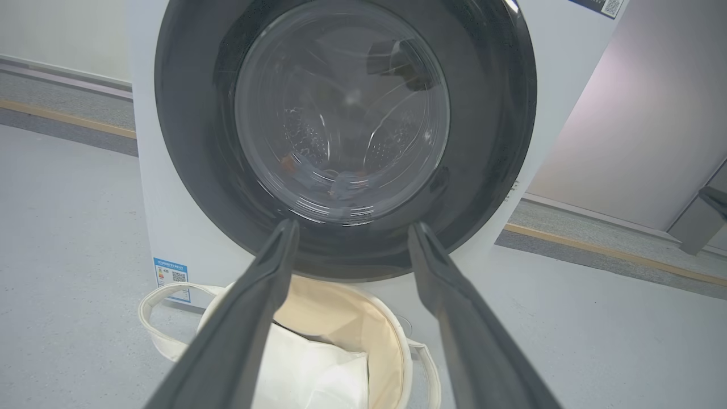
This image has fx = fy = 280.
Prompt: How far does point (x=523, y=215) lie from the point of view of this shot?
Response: around 122.4 cm

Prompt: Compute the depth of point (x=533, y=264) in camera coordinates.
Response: around 107.6 cm

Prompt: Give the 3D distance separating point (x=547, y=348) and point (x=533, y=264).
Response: around 40.5 cm

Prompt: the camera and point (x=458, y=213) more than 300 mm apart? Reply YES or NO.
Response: YES

